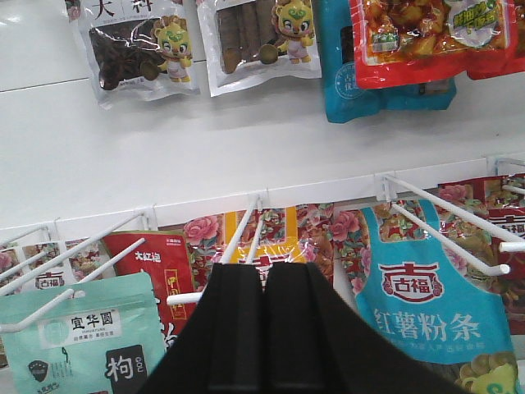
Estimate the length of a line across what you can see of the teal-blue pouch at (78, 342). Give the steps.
Physical span ≈ 13.3 cm
Edge pixels: (8, 355), (159, 329)
Apparent span = √((159 - 8)² + (355 - 329)²) = 153 px
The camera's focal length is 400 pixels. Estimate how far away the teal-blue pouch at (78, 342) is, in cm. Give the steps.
Distance from the camera = focal length × physical span / apparent span = 400 × 13.3 / 153 = 34.8 cm
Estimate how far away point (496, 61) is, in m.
0.355
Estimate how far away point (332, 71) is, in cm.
48.0
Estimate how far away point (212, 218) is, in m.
0.494
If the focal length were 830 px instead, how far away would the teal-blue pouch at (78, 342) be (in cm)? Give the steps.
Distance from the camera = focal length × physical span / apparent span = 830 × 13.3 / 153 = 72.2 cm
